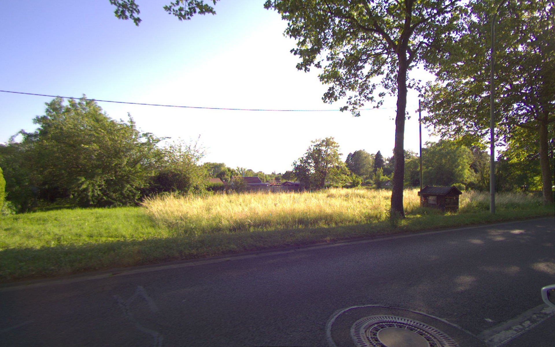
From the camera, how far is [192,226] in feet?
46.2

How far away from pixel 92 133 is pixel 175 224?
1623 cm

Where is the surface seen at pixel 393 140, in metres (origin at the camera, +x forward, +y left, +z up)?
(10.87, -4.35, 1.30)

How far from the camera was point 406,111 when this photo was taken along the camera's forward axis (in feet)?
43.0

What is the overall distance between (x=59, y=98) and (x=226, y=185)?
23.4m

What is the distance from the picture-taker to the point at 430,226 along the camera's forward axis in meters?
8.53

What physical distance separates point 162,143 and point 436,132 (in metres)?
28.2

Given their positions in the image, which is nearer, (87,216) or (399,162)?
(399,162)

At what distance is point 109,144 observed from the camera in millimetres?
24932

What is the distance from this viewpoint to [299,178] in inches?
2166

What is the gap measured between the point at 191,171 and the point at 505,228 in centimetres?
2780

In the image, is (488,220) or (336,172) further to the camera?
(336,172)

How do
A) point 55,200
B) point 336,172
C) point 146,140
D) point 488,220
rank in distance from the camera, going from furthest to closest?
point 336,172 → point 55,200 → point 146,140 → point 488,220

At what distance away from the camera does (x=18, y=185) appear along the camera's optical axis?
24343 mm

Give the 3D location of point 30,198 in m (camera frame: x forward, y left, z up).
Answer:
(26.19, 22.89, -2.04)

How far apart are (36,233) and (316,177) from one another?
52474mm

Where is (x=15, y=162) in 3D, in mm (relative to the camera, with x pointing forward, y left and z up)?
(25543, 23688, 1170)

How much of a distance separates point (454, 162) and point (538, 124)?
2527 inches

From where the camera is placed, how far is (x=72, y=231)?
41.5ft

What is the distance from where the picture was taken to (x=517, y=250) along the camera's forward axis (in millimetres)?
6137

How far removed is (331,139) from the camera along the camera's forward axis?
5736 centimetres

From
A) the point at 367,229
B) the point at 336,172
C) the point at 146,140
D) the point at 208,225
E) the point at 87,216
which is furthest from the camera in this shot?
the point at 336,172

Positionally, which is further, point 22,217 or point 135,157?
point 135,157
